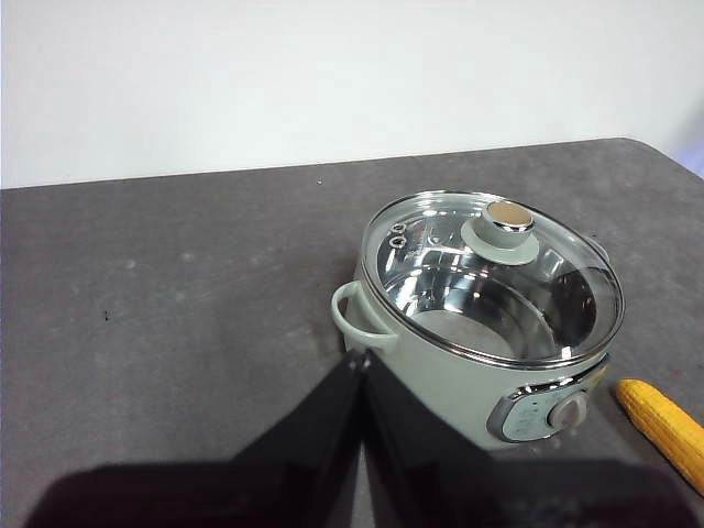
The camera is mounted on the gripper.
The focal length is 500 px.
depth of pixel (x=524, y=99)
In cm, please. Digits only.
92.5
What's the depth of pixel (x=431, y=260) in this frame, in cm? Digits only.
52.6
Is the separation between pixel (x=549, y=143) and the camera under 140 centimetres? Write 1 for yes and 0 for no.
1
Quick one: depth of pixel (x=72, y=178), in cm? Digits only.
72.0
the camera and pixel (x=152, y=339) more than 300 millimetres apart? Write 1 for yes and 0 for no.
1
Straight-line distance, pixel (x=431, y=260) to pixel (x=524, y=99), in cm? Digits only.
54.8
